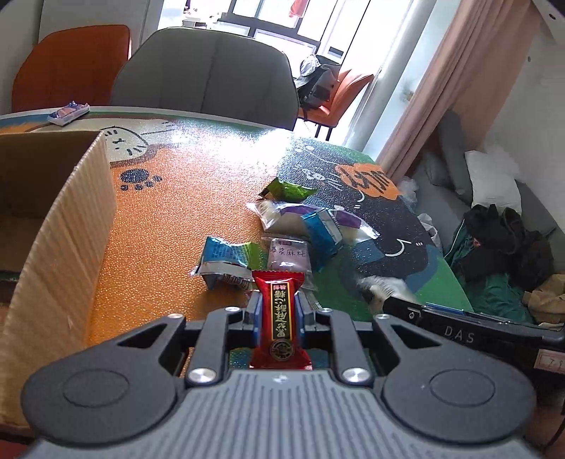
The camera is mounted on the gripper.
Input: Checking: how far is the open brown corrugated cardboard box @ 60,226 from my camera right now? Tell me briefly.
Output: Maybe 9.9 cm.
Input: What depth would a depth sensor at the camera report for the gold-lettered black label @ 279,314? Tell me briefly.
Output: Somewhere near 12.5 cm.
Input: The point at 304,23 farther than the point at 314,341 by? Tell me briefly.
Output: 219.3 cm farther.
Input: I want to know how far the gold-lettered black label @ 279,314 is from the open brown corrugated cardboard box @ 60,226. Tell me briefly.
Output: approx 12.2 cm
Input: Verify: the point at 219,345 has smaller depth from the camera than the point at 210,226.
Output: Yes
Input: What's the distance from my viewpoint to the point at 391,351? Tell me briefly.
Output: About 7.1 cm.
